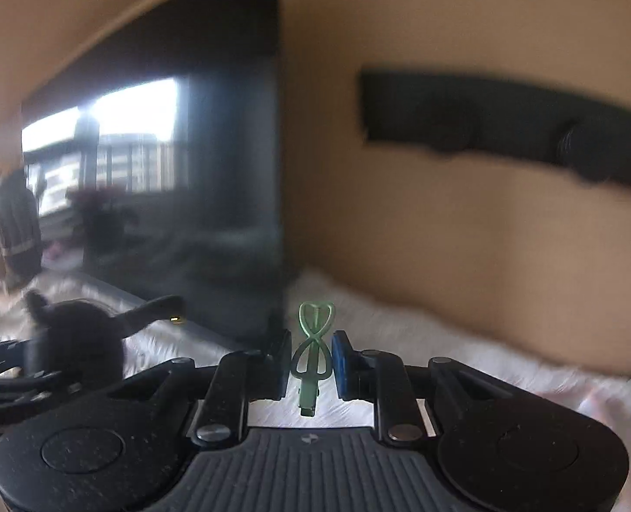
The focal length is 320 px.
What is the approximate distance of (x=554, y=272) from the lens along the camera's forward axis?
0.27 metres

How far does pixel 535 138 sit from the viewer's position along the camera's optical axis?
229 mm

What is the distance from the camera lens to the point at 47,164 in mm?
417

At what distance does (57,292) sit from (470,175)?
0.73 m

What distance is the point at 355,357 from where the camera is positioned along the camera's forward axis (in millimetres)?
97

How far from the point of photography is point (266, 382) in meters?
0.09

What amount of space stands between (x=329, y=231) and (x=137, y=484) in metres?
0.36

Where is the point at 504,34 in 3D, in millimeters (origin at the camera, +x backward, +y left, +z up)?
(-200, -174, 202)

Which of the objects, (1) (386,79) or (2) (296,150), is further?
(2) (296,150)

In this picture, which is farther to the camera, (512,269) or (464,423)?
(512,269)

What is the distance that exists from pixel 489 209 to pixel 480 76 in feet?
0.43

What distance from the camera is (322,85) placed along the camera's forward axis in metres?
0.31

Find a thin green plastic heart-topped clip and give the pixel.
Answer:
(312, 350)

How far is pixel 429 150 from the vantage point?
280 millimetres

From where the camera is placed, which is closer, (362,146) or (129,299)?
(362,146)

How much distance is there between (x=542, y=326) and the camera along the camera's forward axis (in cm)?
30.7

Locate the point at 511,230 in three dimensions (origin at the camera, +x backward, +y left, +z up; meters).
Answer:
(-0.282, -0.200, 0.026)

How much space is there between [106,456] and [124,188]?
396mm
